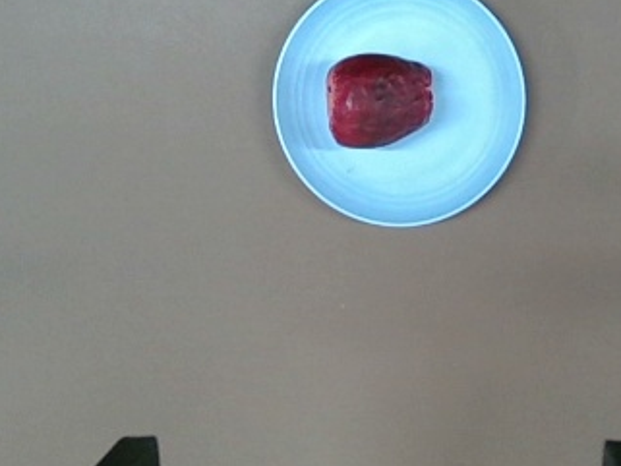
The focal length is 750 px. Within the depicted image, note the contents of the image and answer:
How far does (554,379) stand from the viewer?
25.16 inches

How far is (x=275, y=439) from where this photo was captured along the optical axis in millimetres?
700

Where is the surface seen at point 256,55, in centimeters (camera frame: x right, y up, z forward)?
(-4.3, 14.6, 62.2)

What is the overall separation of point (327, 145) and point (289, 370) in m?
0.205

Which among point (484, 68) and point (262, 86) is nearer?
point (484, 68)

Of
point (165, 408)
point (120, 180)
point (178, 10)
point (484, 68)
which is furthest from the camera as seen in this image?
point (165, 408)

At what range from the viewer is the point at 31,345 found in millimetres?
721

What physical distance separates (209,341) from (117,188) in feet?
0.508

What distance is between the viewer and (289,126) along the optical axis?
0.616 m

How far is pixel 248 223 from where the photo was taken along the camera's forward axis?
657 millimetres

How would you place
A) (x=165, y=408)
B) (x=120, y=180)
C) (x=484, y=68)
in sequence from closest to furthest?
(x=484, y=68) < (x=120, y=180) < (x=165, y=408)

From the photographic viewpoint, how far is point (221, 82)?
63.3 centimetres

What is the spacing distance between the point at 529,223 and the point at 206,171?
0.276m

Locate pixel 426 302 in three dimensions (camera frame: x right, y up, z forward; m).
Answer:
(0.101, -0.060, 0.644)

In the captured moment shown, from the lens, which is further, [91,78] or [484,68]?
[91,78]

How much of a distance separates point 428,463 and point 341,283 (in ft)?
0.607

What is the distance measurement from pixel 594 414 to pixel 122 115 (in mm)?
482

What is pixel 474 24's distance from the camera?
0.571 metres

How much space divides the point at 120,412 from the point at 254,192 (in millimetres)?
244

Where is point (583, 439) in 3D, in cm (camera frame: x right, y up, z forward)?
(24.3, -18.5, 64.7)

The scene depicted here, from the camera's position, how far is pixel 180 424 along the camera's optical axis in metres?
0.713

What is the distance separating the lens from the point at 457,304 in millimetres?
639

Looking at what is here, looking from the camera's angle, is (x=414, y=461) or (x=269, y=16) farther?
(x=414, y=461)
